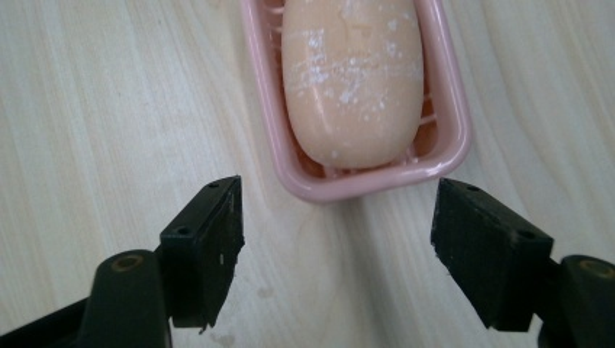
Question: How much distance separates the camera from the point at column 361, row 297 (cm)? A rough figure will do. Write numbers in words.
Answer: sixteen centimetres

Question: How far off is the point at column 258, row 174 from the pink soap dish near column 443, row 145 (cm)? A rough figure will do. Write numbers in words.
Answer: nine centimetres

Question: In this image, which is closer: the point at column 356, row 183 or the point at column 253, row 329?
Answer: the point at column 356, row 183

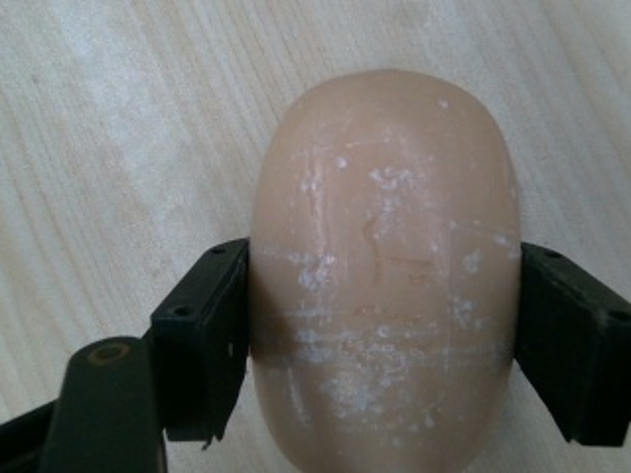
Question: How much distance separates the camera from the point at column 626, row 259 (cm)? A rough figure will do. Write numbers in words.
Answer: ten centimetres

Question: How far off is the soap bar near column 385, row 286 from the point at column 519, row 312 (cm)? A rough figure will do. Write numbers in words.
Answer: three centimetres

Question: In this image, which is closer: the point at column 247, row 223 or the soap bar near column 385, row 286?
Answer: the soap bar near column 385, row 286

